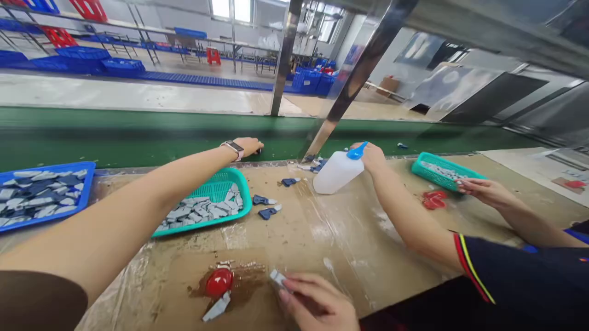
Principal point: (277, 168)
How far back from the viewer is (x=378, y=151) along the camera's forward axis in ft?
1.369

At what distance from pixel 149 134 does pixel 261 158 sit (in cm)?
46.1

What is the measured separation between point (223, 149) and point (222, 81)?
12.791ft

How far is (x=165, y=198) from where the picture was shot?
18.6 cm

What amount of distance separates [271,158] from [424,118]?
1485 millimetres

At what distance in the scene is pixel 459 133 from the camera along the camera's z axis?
5.129 ft

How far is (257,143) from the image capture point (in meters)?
0.435

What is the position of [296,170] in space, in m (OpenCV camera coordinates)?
(0.057, 0.007, 0.447)

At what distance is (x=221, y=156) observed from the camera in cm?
30.3

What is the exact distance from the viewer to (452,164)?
581 mm

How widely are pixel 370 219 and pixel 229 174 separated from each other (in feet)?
1.247

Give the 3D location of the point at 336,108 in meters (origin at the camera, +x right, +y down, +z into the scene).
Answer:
(0.119, -0.162, 0.299)

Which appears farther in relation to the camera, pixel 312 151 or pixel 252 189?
pixel 312 151

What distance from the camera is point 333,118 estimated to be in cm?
31.1

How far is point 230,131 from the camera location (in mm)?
646

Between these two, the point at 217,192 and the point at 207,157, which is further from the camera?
the point at 217,192

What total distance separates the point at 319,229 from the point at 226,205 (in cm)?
21.4

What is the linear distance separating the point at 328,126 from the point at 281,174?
20.3cm

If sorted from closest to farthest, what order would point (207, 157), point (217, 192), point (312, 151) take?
point (207, 157) < point (217, 192) < point (312, 151)

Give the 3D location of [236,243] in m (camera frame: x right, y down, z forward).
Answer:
(-0.078, 0.189, 0.280)

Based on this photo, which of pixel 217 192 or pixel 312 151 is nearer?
pixel 217 192

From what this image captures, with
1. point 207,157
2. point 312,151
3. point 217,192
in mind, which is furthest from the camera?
point 312,151

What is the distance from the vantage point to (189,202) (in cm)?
30.5
